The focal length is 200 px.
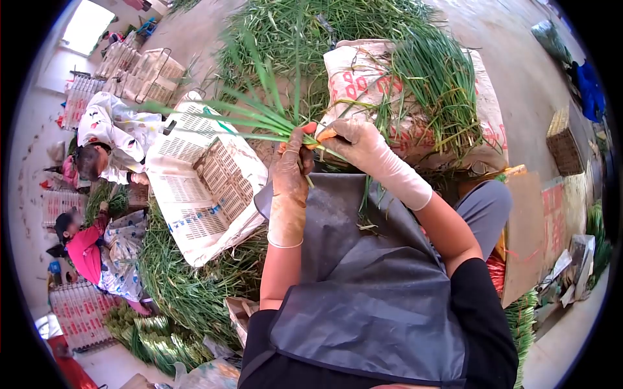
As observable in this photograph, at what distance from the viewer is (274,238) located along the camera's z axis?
13.48 inches

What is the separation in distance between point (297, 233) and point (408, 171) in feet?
0.700

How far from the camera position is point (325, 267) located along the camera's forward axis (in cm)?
43.9

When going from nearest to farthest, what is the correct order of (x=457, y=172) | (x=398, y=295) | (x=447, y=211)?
(x=398, y=295) → (x=447, y=211) → (x=457, y=172)

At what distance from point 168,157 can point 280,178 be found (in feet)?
3.348

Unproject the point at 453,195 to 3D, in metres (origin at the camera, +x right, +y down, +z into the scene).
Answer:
(0.671, -0.011, 0.785)

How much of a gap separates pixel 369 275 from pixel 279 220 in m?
0.190

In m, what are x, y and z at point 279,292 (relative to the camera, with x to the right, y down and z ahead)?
(-0.067, 0.184, 0.350)

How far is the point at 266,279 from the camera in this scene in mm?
364

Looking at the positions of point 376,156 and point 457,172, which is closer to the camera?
point 376,156

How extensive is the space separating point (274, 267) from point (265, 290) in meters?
0.059

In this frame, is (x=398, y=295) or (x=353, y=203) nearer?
(x=398, y=295)

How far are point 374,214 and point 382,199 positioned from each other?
0.156ft

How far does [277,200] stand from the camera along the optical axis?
0.317 meters

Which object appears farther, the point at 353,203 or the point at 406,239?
the point at 353,203

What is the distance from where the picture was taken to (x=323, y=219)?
1.490 feet

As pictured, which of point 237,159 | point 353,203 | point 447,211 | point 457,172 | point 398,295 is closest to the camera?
point 398,295

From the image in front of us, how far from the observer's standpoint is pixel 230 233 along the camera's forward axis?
2.073ft

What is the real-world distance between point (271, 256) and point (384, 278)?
213mm

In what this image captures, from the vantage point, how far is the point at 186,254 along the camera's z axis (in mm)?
659

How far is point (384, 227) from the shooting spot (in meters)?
0.491

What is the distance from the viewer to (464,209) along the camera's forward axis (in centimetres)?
43.1

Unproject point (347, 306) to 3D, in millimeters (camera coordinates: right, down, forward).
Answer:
(48, 155, 250)
